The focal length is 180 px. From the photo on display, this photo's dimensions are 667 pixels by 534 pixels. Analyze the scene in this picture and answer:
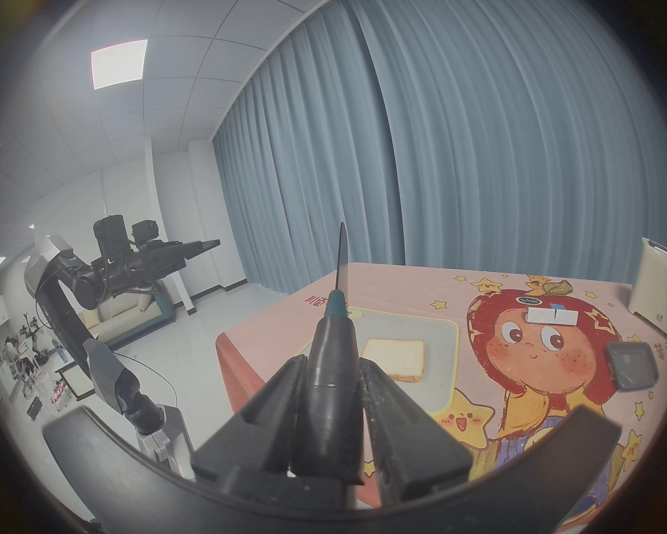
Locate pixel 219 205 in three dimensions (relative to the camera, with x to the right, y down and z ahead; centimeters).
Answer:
(-209.0, -112.5, 286.1)

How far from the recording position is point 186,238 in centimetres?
267.3

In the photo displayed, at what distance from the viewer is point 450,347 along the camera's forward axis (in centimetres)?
24.5

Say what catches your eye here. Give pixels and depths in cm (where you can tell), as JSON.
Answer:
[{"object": "knife", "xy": [341, 278]}, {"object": "bread", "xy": [395, 358], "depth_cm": 24.4}]

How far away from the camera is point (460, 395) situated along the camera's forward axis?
0.169 metres

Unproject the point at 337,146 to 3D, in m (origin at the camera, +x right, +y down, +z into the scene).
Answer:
(0.029, -0.860, 1.141)

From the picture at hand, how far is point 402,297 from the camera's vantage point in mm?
433

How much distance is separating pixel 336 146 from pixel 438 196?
0.791 m

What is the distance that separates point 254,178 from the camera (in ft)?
6.470

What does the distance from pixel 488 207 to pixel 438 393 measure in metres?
0.955

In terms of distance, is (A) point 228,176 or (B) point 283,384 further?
(A) point 228,176

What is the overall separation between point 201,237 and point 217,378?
267.3cm

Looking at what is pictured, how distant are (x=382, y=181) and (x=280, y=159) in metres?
1.128

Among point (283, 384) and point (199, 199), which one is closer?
point (283, 384)

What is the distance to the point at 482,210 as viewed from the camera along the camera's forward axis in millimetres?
737

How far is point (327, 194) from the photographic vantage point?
1.395 m

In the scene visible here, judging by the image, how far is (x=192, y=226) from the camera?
272.3 cm

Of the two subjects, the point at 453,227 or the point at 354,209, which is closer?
the point at 453,227
